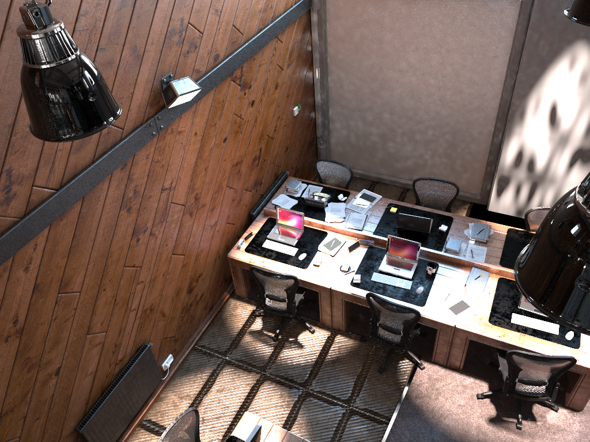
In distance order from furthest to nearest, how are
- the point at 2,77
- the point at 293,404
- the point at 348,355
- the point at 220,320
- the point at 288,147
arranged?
1. the point at 288,147
2. the point at 220,320
3. the point at 348,355
4. the point at 293,404
5. the point at 2,77

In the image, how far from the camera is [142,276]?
196 inches

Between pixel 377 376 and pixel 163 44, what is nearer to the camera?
pixel 163 44

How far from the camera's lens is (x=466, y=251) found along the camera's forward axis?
598 centimetres

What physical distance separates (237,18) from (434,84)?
9.62ft

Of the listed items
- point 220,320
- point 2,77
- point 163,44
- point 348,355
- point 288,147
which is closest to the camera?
point 2,77

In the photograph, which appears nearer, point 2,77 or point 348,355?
point 2,77

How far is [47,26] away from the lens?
2.25 m

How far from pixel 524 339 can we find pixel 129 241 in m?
3.92

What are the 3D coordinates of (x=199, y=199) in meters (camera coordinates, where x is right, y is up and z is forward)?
(-1.04, 0.24, 5.57)

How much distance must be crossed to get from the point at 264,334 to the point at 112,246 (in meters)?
2.41

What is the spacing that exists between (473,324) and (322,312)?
1736 millimetres

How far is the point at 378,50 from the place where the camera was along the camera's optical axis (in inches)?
274

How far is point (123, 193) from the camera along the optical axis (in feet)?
14.6

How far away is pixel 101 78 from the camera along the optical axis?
249 centimetres

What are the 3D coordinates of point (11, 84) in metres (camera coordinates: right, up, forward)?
(-1.82, 0.88, 3.27)

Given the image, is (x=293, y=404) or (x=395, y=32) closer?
(x=293, y=404)

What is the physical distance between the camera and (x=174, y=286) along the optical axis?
5546 mm

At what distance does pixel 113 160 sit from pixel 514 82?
4922 millimetres

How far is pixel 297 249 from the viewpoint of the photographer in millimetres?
6178

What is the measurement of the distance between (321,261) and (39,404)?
3202 mm

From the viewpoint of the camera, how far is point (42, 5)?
7.31 feet

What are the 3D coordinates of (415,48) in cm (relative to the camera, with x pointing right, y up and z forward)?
(159, 228, 672)
